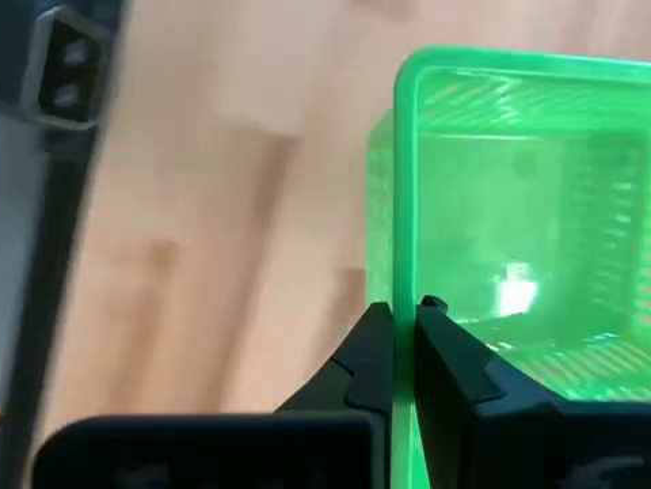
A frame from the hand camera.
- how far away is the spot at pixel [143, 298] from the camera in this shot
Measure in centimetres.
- 23.7cm
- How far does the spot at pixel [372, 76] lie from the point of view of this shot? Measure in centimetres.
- 21.9cm
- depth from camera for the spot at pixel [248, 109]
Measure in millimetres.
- 221mm
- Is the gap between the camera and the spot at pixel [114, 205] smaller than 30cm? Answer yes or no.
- yes
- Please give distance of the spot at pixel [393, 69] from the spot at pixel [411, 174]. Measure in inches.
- 5.8in
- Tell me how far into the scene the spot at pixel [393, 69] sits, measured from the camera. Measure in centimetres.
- 21.9cm
